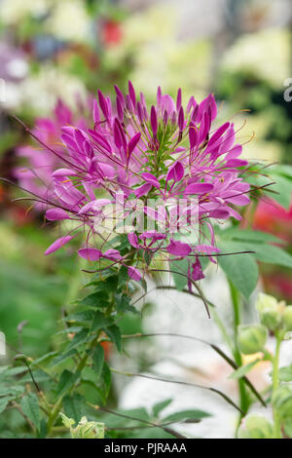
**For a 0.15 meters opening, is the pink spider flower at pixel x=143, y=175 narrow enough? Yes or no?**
yes

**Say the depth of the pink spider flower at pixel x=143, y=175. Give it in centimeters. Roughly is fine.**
41 centimeters

